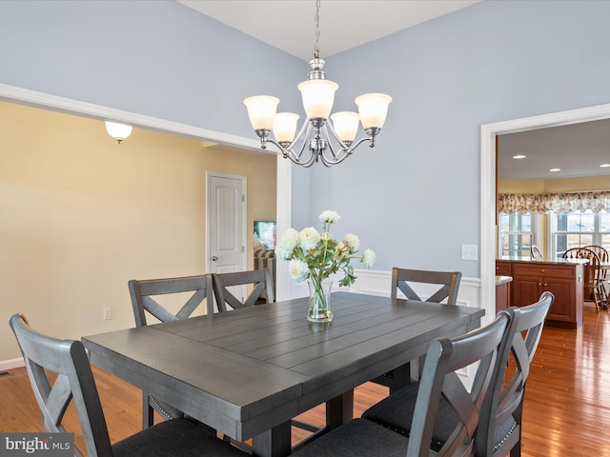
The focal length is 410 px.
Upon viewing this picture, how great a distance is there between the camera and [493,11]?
9.75ft

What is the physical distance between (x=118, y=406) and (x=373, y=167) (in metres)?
2.78

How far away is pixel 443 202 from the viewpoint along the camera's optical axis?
10.6ft

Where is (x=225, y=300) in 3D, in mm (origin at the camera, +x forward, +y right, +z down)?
(2338, -455, 411)

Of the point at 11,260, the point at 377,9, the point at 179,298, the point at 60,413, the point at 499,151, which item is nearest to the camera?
the point at 60,413

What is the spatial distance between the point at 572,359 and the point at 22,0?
209 inches

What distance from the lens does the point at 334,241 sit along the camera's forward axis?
6.09ft

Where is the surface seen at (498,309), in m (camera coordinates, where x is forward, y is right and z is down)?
(3.88, 1.83, 0.77)

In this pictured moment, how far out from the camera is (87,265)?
4219 millimetres

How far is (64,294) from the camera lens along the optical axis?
406 cm

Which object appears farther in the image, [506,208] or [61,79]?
[506,208]

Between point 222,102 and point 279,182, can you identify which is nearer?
point 222,102

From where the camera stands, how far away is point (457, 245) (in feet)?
10.4

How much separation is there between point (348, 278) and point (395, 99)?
87.3 inches

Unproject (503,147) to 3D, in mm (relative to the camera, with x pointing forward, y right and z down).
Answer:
(5801, 2816, -1155)

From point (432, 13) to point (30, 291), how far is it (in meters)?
4.29

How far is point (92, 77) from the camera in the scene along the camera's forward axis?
8.43 ft

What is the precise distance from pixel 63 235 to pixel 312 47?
302 cm

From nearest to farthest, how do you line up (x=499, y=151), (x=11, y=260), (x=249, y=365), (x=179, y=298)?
1. (x=249, y=365)
2. (x=11, y=260)
3. (x=179, y=298)
4. (x=499, y=151)

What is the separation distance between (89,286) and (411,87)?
12.1 feet

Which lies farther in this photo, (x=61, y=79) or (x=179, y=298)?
(x=179, y=298)

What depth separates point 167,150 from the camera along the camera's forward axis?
4.93m

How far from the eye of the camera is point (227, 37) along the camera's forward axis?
11.0ft
